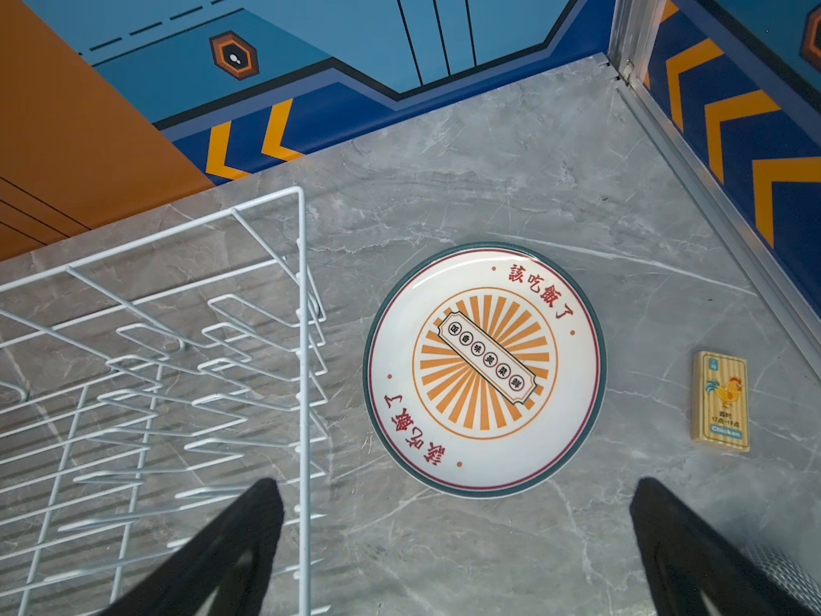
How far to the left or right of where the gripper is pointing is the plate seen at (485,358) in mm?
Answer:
Roughly 21mm to the right.
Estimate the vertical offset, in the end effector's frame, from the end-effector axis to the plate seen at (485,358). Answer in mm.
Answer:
You'd move 70mm down.
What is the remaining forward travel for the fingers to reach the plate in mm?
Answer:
156mm ahead.
